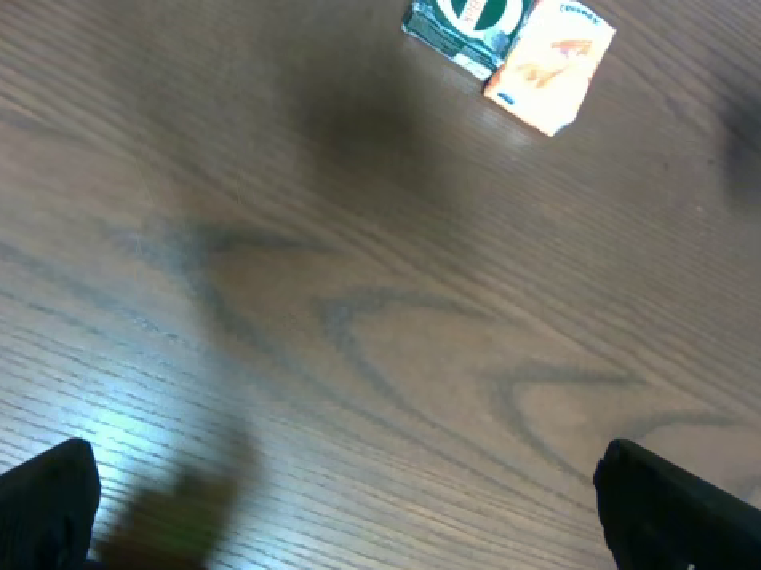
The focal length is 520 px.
To line up on the green packet @ [469, 29], the camera view shows the gripper should go up.
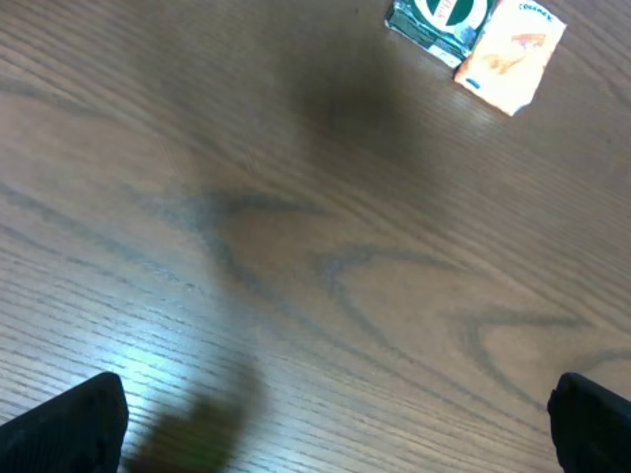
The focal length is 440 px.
To line up on the green packet, the camera view shows the gripper should go up.
